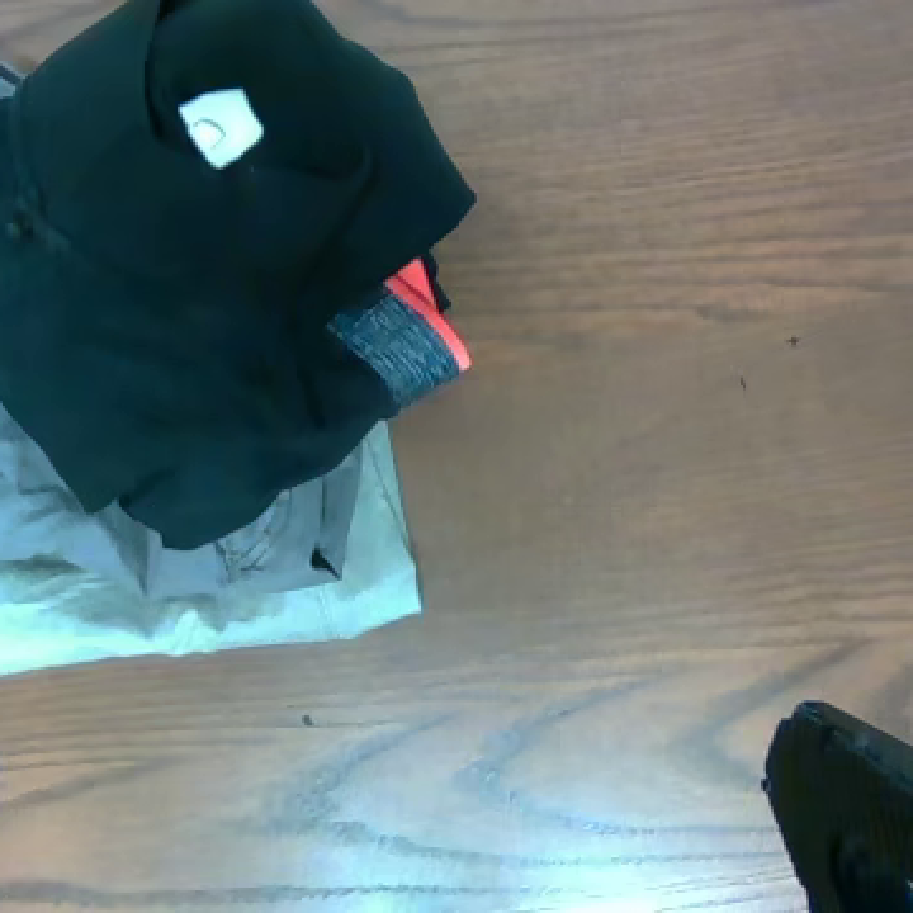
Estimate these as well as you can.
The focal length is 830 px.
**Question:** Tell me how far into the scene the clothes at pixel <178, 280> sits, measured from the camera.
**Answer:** 343 mm.

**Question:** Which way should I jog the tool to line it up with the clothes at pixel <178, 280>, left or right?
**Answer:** Left.

